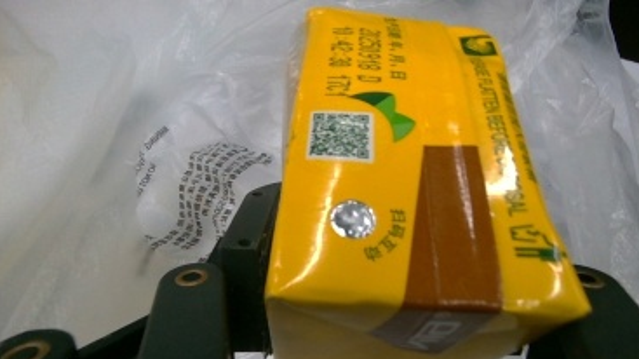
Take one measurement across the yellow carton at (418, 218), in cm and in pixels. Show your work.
True size ≈ 4.8 cm
Opposite edges: (280, 199), (558, 238)
Size in pixels = √((558 - 280)² + (238 - 199)²) = 281 px
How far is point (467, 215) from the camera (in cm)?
6.4
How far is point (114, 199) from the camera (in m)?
0.171
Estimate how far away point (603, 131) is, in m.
0.219
